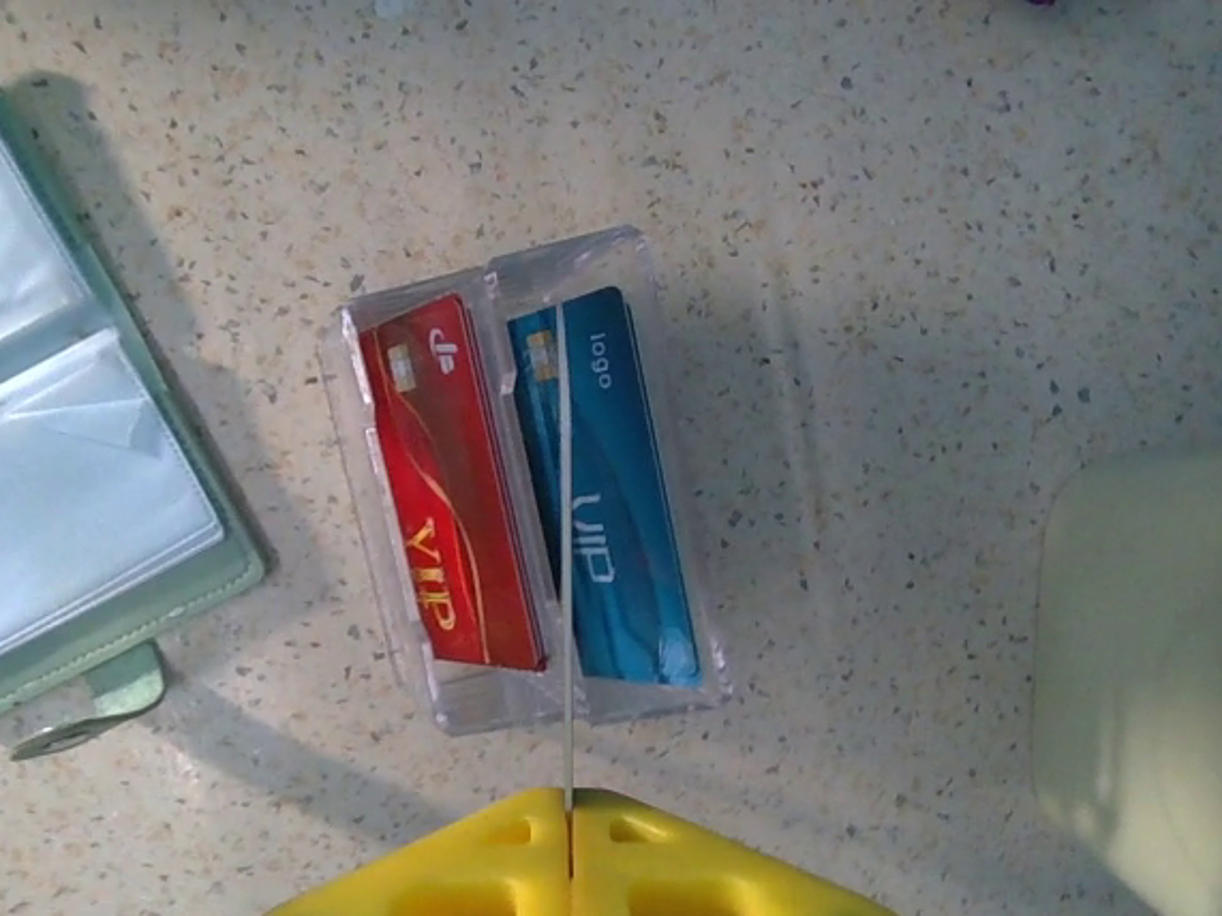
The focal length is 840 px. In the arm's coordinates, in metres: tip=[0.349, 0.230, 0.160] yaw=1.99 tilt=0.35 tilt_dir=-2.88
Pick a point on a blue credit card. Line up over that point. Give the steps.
Blue credit card: at (634, 630)
Going straight down, the gripper lands at: (545, 629)
Gap right in the image ≈ 0.020 m
Gap up in the image ≈ 0.000 m
Image right, in the arm's axes = (cos(yaw), sin(yaw)) = (cos(1.99), sin(1.99)) = (-0.407, 0.913)
Image up, in the arm's axes = (-sin(yaw), cos(yaw)) = (-0.913, -0.407)
Move = gap right · image right + gap up · image up = 0.020 · (-0.407, 0.913) + 0.000 · (-0.913, -0.407) = (-0.008, 0.018) m
Target = tip + move = (0.349, 0.230) + (-0.008, 0.018) = (0.341, 0.248) m
Length of the move = √((-0.008)² + 0.018²) = 0.01970 m
Lined up before the move (within 0.02 m)? 0.01970 < 0.02, so yes
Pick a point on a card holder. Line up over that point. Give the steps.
Card holder: at (46, 497)
Going straight down, the gripper lands at: (545, 629)
Gap right in the image ≈ -0.133 m
Gap up in the image ≈ 0.029 m
Image right, in the arm's axes = (cos(yaw), sin(yaw)) = (cos(1.99), sin(1.99)) = (-0.407, 0.913)
Image up, in the arm's axes = (-sin(yaw), cos(yaw)) = (-0.913, -0.407)
Move = gap right · image right + gap up · image up = -0.133 · (-0.407, 0.913) + 0.029 · (-0.913, -0.407) = (0.028, -0.133) m
Target = tip + move = (0.349, 0.230) + (0.028, -0.133) = (0.377, 0.097) m
Length of the move = √(0.028² + (-0.133)²) = 0.136 m
Lined up before the move (within 0.02 m)? 0.136 ≥ 0.02, so no
